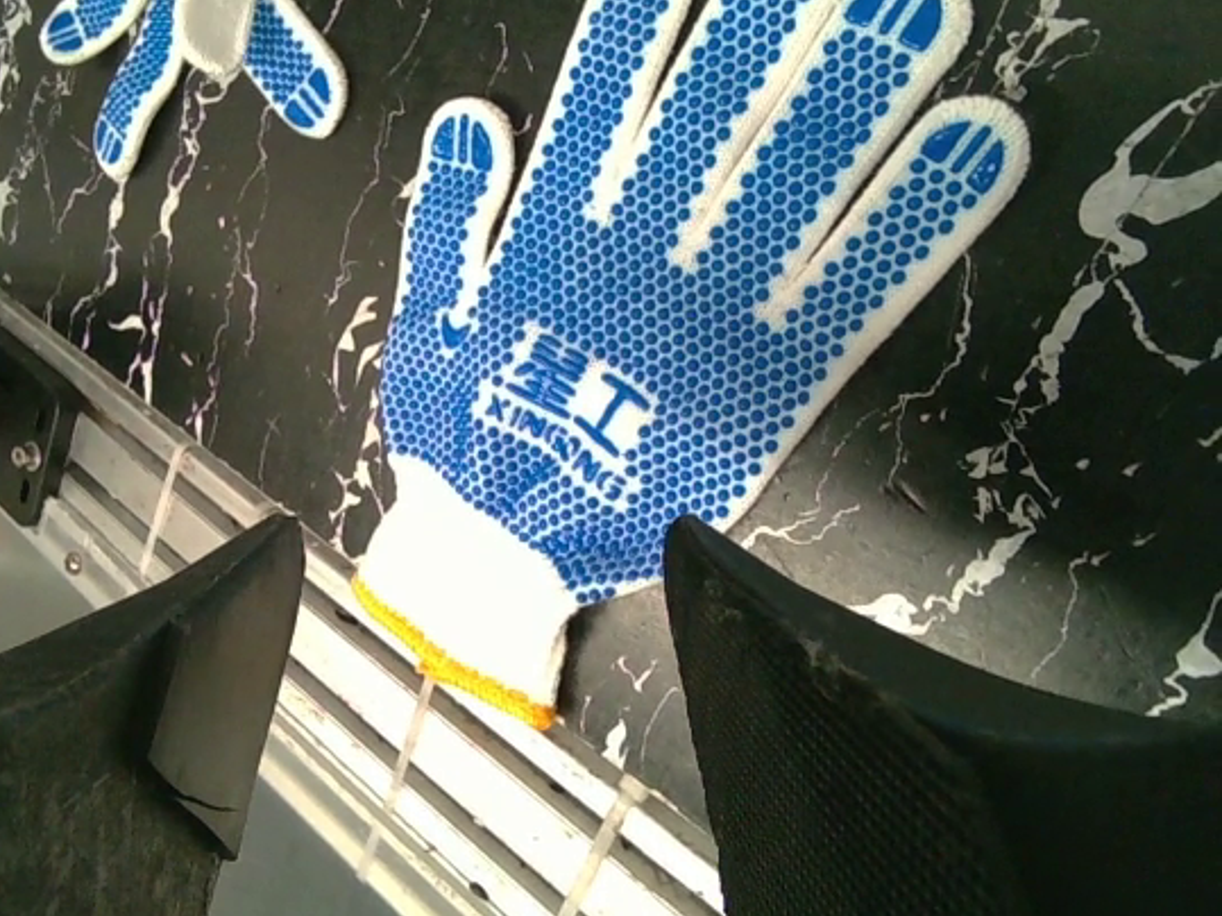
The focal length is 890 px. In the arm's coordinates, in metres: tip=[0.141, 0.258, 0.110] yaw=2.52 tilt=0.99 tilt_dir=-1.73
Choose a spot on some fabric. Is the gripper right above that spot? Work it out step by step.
Fabric: at (715, 239)
Spot straight below the gripper: (694, 489)
Error right in the image ≈ 0.006 m
Error up in the image ≈ 0.062 m
Image right, in the arm's axes = (cos(yaw), sin(yaw)) = (cos(2.52), sin(2.52)) = (-0.813, 0.582)
Image up, in the arm's axes = (-sin(yaw), cos(yaw)) = (-0.582, -0.813)
Move = error right × image right + error up × image up = 0.006 × (-0.813, 0.582) + 0.062 × (-0.582, -0.813) = (-0.041, -0.047) m
New position = tip + move = (0.141, 0.258) + (-0.041, -0.047) = (0.100, 0.211) m
Length of the move = √((-0.041)² + (-0.047)²) = 0.062 m
Lined up (within 0.02 m)? 0.062 ≥ 0.02, so no
